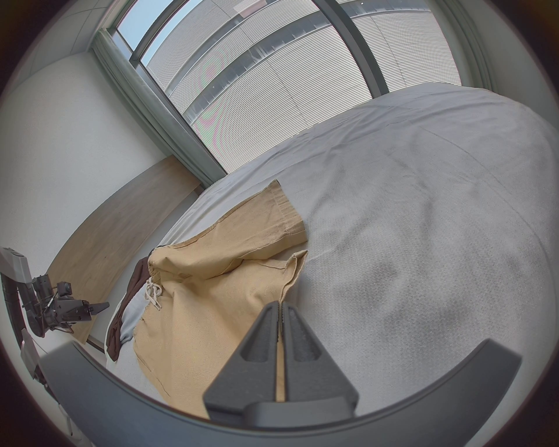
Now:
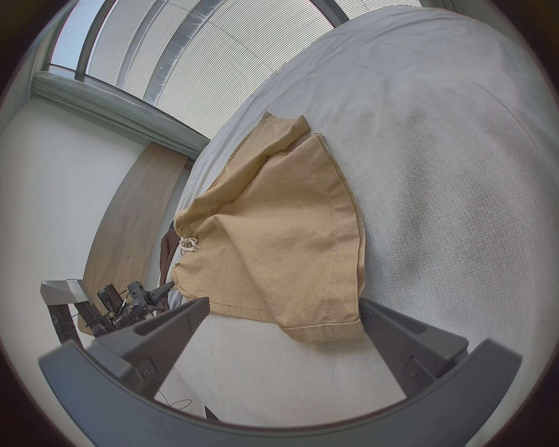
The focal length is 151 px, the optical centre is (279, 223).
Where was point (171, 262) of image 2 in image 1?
[137, 293]
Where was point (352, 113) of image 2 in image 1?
[367, 250]
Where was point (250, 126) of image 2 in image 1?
[257, 186]
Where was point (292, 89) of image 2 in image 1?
[310, 162]
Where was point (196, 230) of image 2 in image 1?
[162, 283]
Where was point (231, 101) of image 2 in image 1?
[257, 145]
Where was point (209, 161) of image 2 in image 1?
[213, 199]
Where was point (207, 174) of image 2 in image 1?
[204, 215]
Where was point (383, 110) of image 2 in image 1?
[411, 268]
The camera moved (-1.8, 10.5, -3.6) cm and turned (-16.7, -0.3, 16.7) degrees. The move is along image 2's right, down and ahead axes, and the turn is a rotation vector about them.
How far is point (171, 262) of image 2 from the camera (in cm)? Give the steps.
Match in image 1: (137, 293)
Lens distortion: too large to triangulate
Estimated depth ≈ 44.0 cm
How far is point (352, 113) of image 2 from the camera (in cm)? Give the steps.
Match in image 1: (367, 250)
Lens distortion: too large to triangulate
Estimated depth ≈ 15.4 cm
